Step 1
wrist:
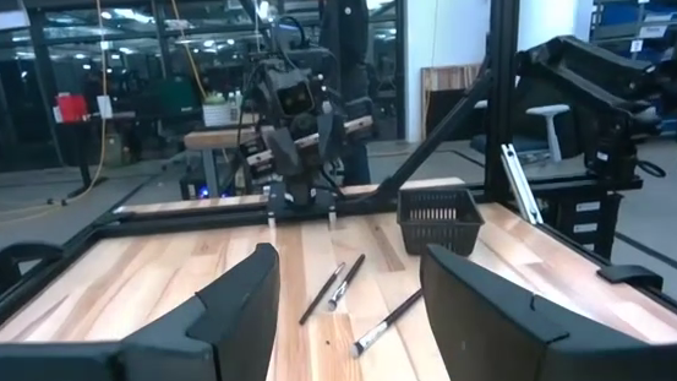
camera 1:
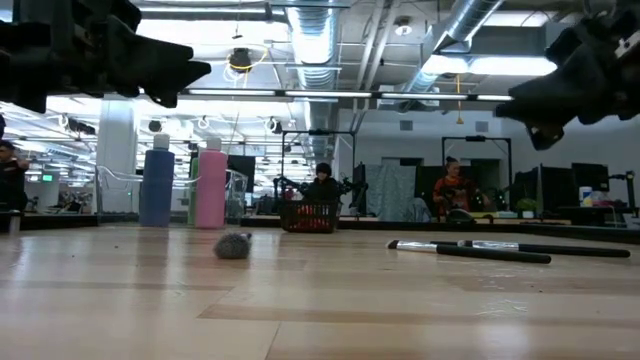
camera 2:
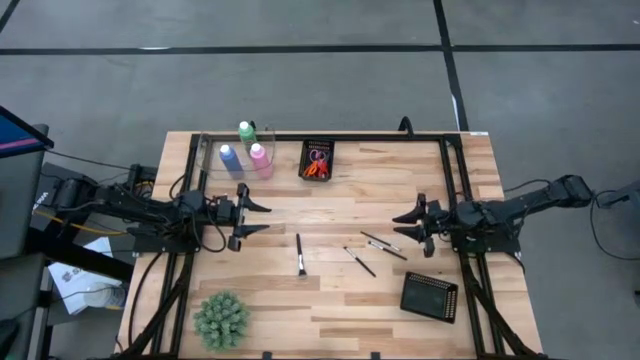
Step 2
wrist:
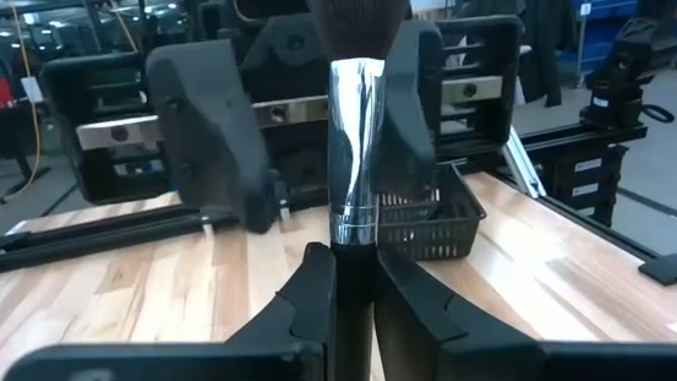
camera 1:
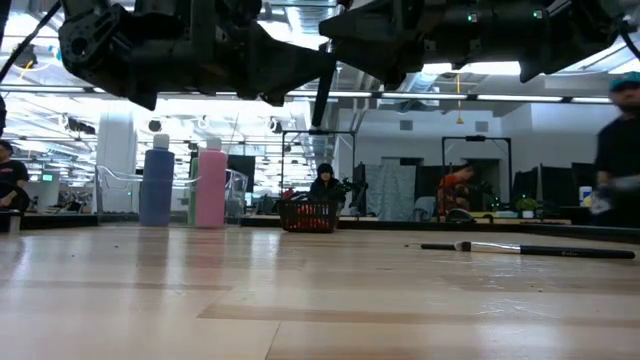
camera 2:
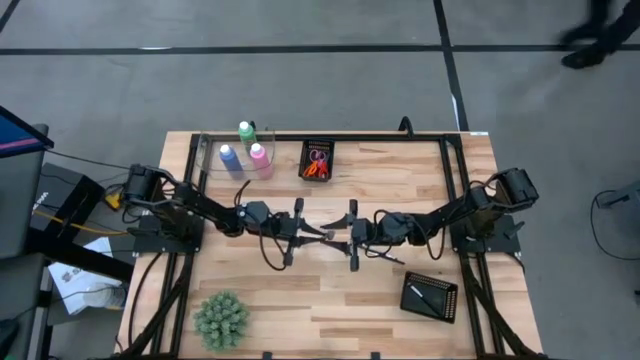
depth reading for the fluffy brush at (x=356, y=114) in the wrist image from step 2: 0.09 m
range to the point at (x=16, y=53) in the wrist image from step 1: 3.82 m
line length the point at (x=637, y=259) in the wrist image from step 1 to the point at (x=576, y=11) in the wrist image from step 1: 2.40 m
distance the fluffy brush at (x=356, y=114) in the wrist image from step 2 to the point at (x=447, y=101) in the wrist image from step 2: 0.09 m
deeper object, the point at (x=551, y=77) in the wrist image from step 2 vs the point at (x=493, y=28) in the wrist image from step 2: the point at (x=551, y=77) in the wrist image from step 2
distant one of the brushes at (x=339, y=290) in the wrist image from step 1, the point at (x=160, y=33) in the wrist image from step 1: the point at (x=160, y=33) in the wrist image from step 1
